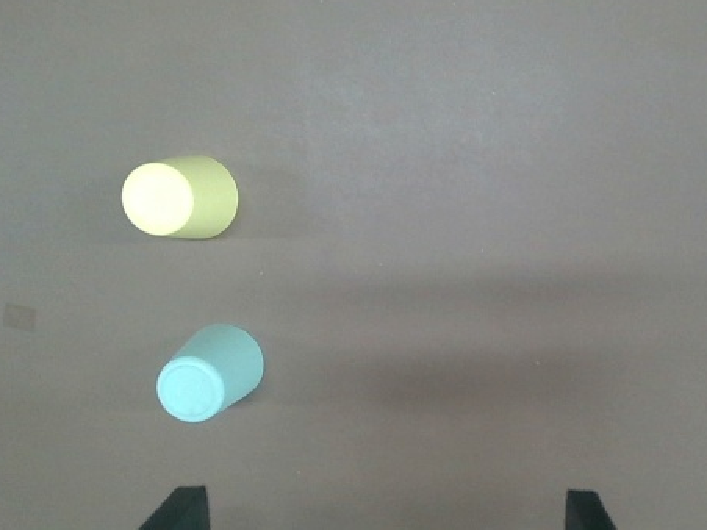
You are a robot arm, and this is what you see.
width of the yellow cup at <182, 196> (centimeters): 7
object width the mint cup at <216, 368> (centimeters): 7
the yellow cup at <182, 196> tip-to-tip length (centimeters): 10
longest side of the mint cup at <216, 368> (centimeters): 10
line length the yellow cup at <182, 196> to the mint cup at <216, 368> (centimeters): 14
